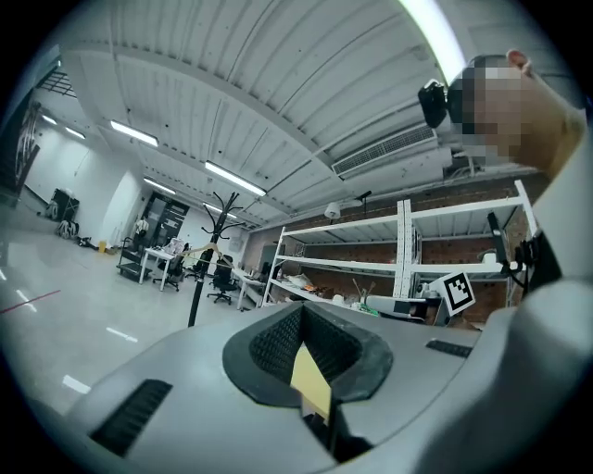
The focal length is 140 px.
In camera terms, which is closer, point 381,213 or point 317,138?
point 317,138

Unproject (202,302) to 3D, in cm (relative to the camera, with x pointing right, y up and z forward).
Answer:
(-219.1, -152.3, 266.6)

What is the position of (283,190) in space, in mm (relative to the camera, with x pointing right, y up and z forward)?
(-347, 1046, 3098)

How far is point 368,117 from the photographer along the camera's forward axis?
1151 millimetres

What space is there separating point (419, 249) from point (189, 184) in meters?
5.826

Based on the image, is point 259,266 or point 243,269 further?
point 243,269

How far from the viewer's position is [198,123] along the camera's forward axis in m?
1.563

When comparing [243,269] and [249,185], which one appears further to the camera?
[243,269]

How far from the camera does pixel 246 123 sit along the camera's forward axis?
1.567 m

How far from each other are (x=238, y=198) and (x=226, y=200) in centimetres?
76.8

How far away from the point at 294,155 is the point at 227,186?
7.822ft

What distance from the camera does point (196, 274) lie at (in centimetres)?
443.8

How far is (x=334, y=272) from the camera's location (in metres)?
2.167

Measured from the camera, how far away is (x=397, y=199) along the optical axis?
1.731m

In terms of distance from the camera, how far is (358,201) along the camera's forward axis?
1.575m

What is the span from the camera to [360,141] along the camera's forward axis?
1488mm

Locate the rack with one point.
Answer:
(196, 283)

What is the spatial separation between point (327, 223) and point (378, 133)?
1774mm
